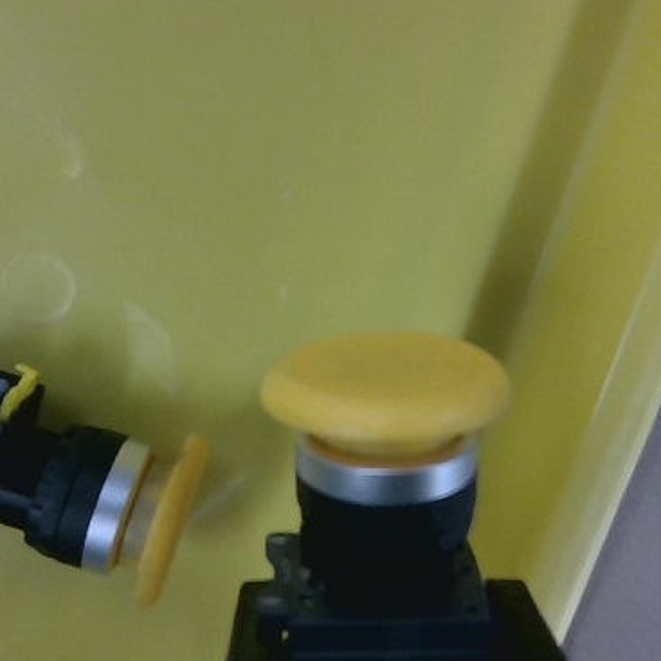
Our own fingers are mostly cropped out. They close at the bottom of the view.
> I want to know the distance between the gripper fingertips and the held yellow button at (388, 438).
Roughly 4.8 centimetres.
